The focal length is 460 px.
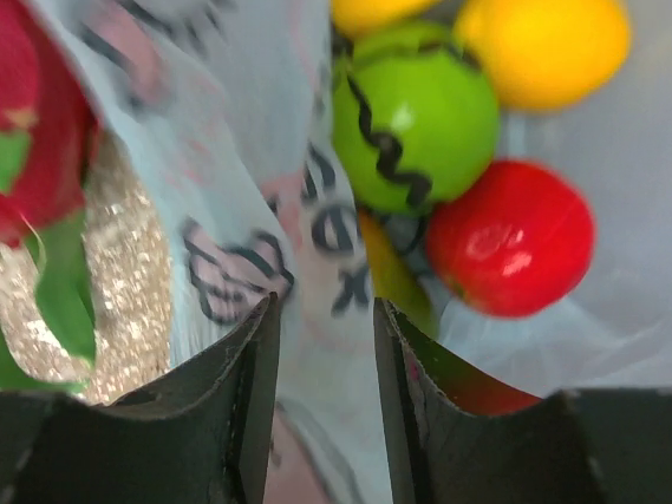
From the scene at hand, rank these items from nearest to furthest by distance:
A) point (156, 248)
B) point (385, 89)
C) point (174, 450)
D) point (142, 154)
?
point (174, 450)
point (142, 154)
point (385, 89)
point (156, 248)

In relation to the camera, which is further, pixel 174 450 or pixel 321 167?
pixel 321 167

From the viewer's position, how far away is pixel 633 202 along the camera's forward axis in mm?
294

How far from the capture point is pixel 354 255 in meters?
0.17

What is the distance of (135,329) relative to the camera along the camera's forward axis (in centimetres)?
24.1

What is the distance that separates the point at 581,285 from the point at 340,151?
7.98 inches

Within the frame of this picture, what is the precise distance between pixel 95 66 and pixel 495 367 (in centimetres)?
28.0

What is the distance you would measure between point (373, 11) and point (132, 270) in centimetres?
17.0

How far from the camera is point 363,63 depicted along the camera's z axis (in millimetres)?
184

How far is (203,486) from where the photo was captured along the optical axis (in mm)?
64

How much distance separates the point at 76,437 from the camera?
3.7cm

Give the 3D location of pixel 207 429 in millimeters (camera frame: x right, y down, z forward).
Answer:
(-17, 24, 62)

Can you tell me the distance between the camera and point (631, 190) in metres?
0.29

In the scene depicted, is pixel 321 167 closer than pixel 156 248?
Yes

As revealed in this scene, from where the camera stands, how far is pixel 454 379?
0.08 meters

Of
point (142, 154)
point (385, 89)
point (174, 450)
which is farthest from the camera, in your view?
point (385, 89)

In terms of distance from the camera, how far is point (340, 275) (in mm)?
163

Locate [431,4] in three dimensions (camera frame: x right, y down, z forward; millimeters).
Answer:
(43, -111, 205)

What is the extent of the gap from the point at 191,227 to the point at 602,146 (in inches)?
10.13

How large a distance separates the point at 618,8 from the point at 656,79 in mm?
104

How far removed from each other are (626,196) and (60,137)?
1.022ft

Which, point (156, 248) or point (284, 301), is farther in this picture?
point (156, 248)

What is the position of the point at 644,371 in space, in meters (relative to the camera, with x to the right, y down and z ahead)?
(0.219, 0.085, 0.327)
